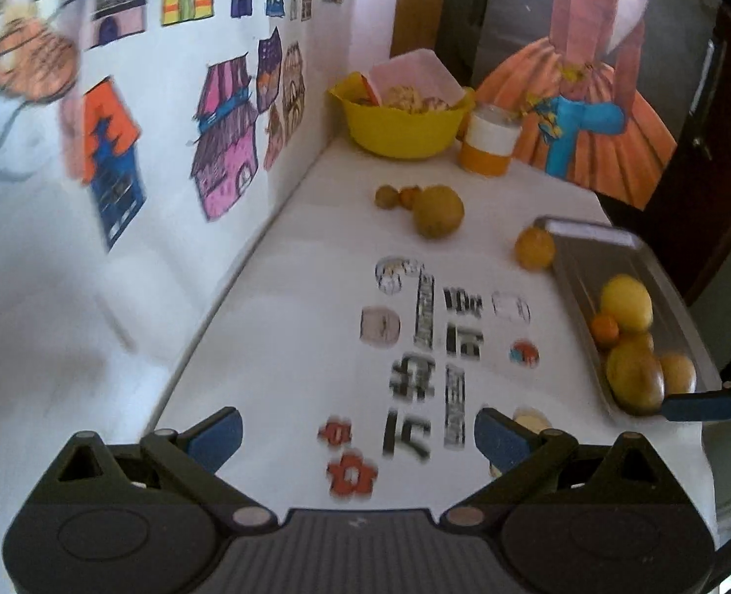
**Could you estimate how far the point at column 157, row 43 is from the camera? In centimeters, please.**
12.3 centimeters, roughly.

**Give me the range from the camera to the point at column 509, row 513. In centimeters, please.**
5.6 centimeters from the camera.

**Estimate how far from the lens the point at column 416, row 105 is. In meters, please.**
Roughly 0.432 meters.

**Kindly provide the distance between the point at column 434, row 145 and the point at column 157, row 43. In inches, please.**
It comes to 16.9 inches.

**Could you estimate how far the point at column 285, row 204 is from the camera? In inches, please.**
Somewhere near 15.9 inches.

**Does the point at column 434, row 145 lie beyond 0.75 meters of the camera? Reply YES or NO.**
NO.

